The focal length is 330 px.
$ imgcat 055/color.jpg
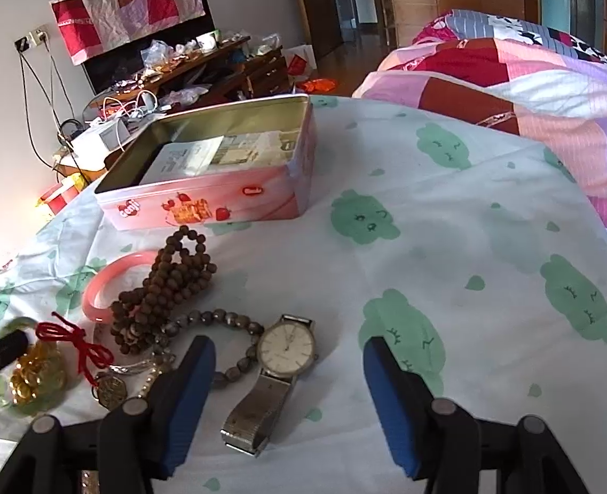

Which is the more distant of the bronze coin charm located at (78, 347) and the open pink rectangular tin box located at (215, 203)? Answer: The open pink rectangular tin box, I'd say.
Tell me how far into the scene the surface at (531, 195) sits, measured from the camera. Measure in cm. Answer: Looks like 21.4 centimetres.
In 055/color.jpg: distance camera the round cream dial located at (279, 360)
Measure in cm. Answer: I'd estimate 16.4 centimetres.
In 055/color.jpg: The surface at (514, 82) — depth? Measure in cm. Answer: The depth is 52.0 centimetres.
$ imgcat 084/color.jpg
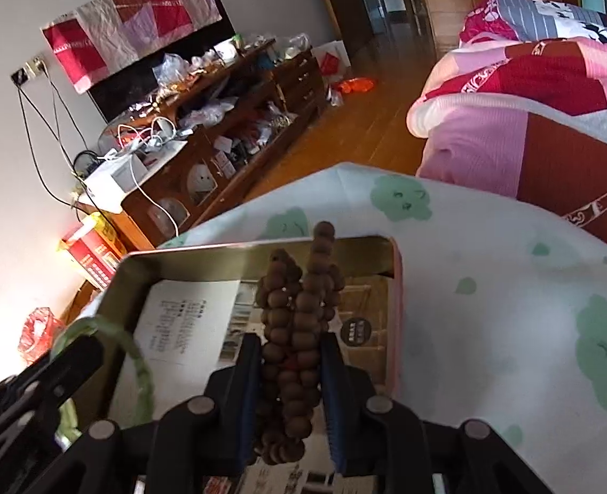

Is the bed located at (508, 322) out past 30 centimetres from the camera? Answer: no
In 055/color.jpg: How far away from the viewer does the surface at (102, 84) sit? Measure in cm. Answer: Roughly 118.6 centimetres from the viewpoint.
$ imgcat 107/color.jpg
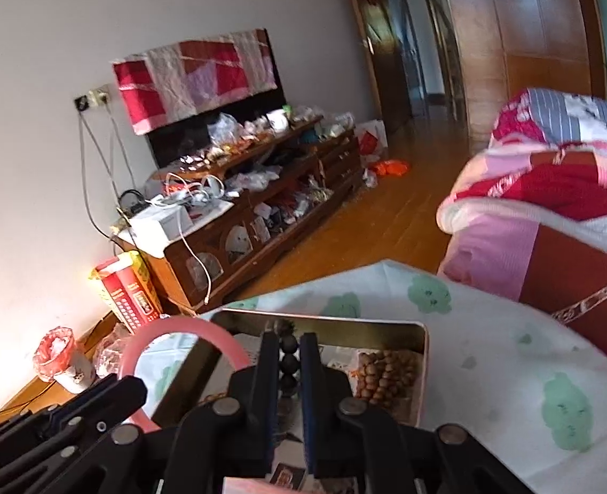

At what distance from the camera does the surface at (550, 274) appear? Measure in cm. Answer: Roughly 35.6 centimetres.
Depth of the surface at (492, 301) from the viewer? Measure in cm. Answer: Depth: 28.7 centimetres.
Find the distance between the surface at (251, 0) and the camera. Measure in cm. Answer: 165.6 centimetres, roughly.
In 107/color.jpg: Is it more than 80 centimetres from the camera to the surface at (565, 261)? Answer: no
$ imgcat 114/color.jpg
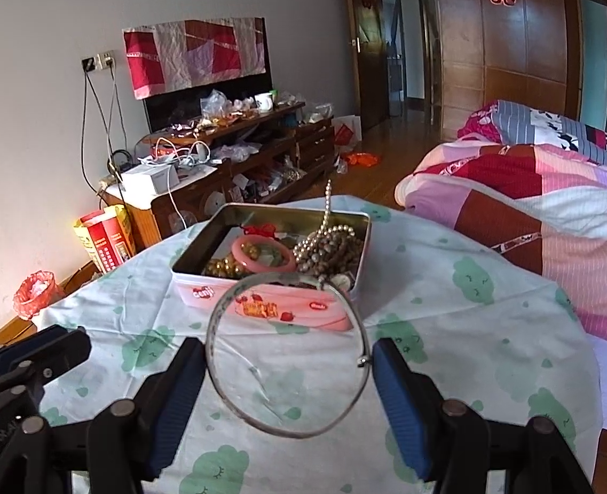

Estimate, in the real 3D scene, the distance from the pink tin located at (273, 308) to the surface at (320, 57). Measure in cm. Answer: About 272.5 centimetres.
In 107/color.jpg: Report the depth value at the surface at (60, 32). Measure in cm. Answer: The camera is 89.9 centimetres from the surface at (60, 32).
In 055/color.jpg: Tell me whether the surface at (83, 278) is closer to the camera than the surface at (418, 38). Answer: yes
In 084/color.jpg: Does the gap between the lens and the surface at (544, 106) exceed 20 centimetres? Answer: yes
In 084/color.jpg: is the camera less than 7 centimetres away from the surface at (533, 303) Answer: no
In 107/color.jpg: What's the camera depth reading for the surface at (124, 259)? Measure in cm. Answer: Its depth is about 123.1 centimetres.
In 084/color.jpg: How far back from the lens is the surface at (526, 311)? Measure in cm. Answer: Estimated at 15.0 centimetres.
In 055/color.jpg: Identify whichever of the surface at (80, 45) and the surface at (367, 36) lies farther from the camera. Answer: The surface at (367, 36) sits farther back.
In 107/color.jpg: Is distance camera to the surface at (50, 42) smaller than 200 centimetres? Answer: yes
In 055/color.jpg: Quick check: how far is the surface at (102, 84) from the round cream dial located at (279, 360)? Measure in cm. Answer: Looks like 160.2 centimetres.
